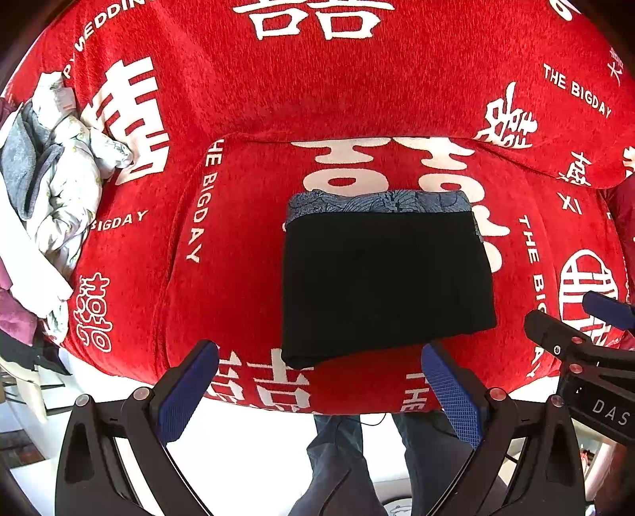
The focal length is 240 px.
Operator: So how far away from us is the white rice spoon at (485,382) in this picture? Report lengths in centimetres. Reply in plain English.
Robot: I can't spot any white rice spoon.
Operator: Give a pixel on a red cushion, and its distance along the optical axis in centimetres.
Robot: (238,278), 38.3 cm
